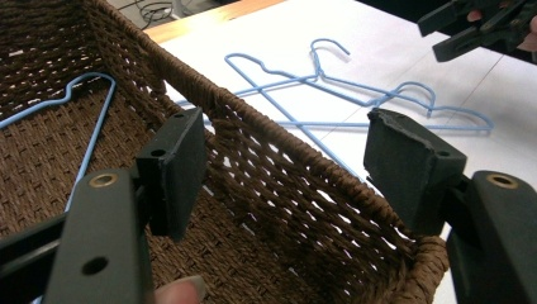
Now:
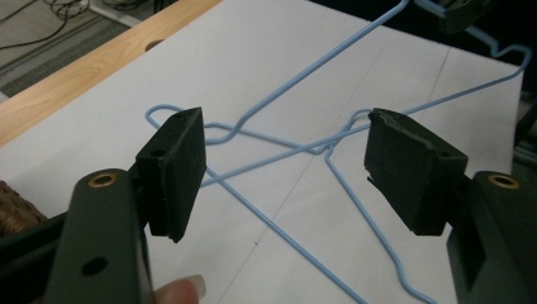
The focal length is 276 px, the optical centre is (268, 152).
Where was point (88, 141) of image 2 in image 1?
hidden
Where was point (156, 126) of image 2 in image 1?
[232, 65]
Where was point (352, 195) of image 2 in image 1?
hidden
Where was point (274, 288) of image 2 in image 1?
hidden
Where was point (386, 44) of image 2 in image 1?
hidden
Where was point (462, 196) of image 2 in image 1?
on the gripper
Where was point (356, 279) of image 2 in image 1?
hidden
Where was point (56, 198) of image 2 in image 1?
hidden
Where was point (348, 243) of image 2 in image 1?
hidden
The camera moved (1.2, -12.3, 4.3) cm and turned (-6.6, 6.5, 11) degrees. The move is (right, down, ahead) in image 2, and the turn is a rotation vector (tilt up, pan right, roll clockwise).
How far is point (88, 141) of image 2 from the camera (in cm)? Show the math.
Match in image 1: hidden, so can't triangulate
Depth by eye ≈ 31.5 cm
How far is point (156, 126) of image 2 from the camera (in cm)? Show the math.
Match in image 1: (232, 65)
Lens distortion: small
Corrected for the turn = (232, 65) rotated by (6.6, -6.5, -11) degrees = (177, 38)
Shift in y = 38 - 126 = -88 px
Pixels from centre = 38 - 152 = -114 px
Depth = (focal length * move down - pixels from centre * move ahead) / shift = (276 * (-12.3) - (-114) * 4.3) / (-88) = (-3394.8 - (-490.2)) / (-88) = -2904.6 / (-88) = 33.0 cm
